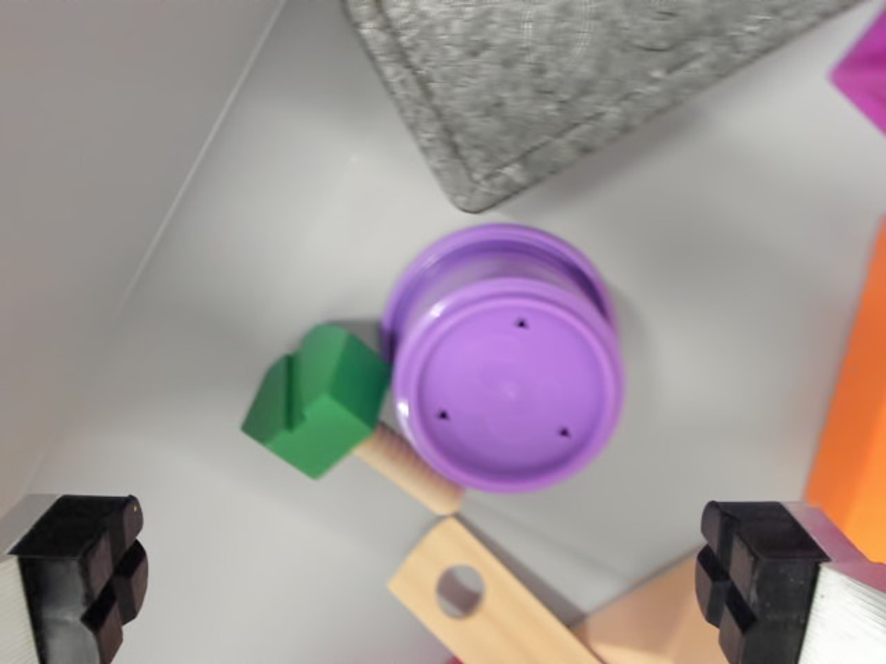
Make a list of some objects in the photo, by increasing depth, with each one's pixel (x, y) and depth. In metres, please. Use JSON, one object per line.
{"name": "gray felt object", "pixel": [499, 97], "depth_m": 0.138}
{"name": "purple plastic cup", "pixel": [500, 340], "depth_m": 0.144}
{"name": "green toy block", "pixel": [320, 401], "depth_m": 0.148}
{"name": "wooden block with hole", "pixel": [661, 621], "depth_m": 0.186}
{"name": "wooden block with hole", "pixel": [508, 624], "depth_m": 0.191}

